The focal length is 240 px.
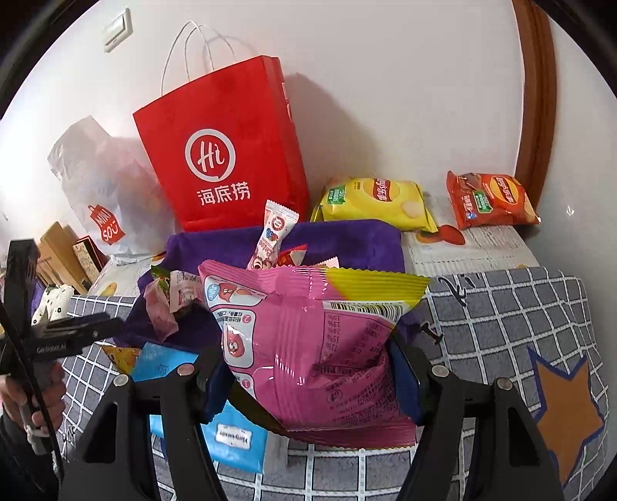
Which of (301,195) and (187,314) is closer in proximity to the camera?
(187,314)

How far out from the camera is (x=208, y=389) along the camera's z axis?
0.217 ft

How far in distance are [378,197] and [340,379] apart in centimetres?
31.5

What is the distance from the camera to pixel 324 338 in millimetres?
84

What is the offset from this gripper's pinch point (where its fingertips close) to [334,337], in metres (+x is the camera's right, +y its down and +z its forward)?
(0.007, -0.009, -0.045)

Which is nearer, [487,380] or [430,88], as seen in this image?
[487,380]

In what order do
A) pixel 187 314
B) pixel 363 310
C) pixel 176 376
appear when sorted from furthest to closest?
pixel 187 314
pixel 363 310
pixel 176 376

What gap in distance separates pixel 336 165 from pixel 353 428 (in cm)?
40.2

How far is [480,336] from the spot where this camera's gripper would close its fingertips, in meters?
0.191

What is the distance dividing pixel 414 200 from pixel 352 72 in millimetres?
234

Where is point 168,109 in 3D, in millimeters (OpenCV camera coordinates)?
(-202, -214, 234)

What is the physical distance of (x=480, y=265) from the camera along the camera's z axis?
26.7 centimetres

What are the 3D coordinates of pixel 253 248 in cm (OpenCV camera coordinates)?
(-8.8, -2.0, 34.5)

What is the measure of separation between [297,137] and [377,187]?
16.2 centimetres

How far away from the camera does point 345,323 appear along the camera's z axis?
0.285 ft

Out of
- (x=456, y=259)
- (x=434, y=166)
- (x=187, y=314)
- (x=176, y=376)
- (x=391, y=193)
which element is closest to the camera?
(x=176, y=376)

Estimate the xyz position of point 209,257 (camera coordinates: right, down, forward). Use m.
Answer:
(-0.167, -0.008, 0.355)

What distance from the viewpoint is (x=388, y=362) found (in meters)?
0.091

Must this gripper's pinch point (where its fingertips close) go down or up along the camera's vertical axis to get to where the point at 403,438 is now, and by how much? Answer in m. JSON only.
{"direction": "down", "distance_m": 0.048}

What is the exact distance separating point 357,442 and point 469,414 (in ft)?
0.174

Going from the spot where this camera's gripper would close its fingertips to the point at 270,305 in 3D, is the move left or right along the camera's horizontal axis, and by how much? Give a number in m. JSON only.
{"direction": "left", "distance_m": 0.018}

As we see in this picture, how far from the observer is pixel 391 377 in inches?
3.49

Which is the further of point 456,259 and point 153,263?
point 153,263

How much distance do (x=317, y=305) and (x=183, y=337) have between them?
9.25 inches

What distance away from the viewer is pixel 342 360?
0.085 m

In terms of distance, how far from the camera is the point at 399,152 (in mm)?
372

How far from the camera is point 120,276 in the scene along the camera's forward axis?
380 mm
